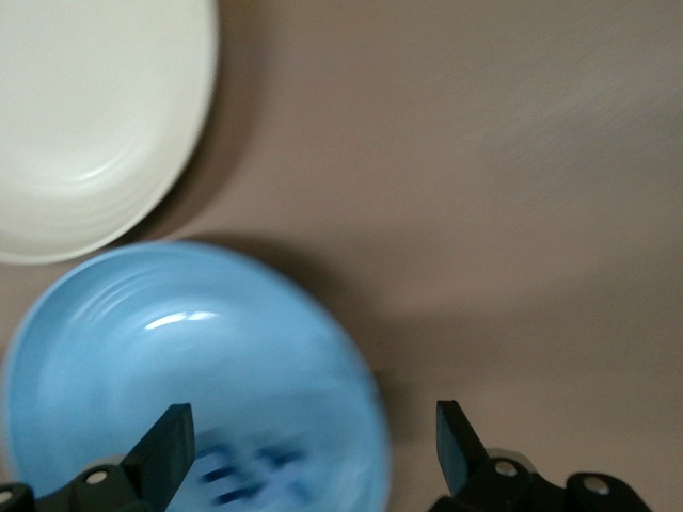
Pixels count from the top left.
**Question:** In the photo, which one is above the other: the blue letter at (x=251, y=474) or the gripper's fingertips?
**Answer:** The gripper's fingertips.

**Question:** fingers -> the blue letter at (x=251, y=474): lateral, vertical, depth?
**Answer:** Left by 1.5 in, down by 2.5 in and forward by 2.0 in.

